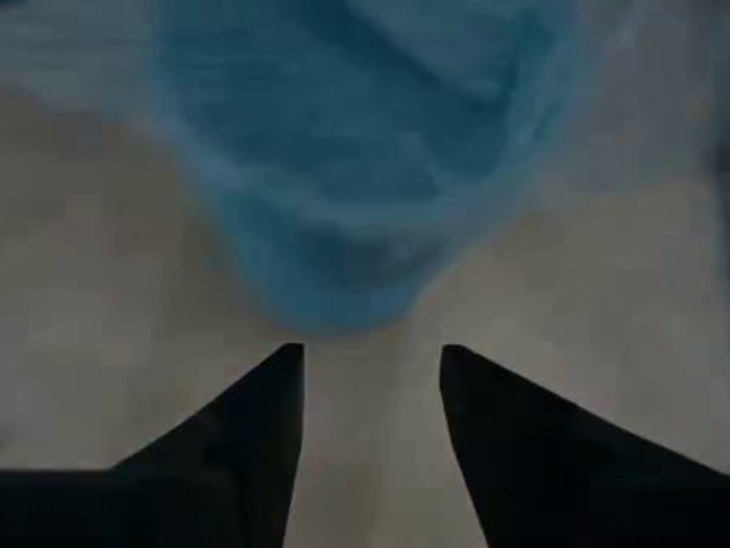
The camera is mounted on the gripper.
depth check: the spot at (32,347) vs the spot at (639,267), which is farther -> The spot at (639,267).
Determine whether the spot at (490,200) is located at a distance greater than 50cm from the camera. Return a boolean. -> False
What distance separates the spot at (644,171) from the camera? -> 22cm.
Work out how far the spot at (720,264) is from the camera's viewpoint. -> 20cm.
